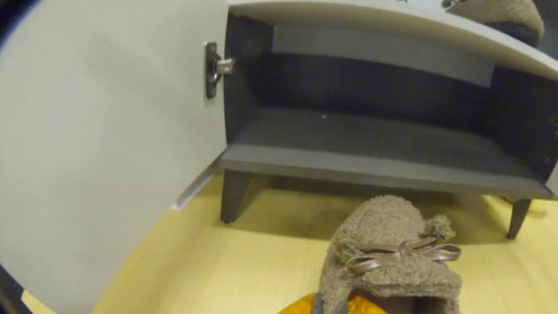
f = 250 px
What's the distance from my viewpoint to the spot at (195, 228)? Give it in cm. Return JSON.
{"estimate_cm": 27.1}
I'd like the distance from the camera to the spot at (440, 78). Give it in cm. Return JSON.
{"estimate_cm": 31.6}
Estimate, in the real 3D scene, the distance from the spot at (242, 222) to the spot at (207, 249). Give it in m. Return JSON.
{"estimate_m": 0.059}
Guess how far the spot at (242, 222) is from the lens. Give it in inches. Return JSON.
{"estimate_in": 11.0}
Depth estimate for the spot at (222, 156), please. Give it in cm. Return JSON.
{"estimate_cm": 23.5}
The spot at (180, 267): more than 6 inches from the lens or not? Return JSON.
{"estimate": true}
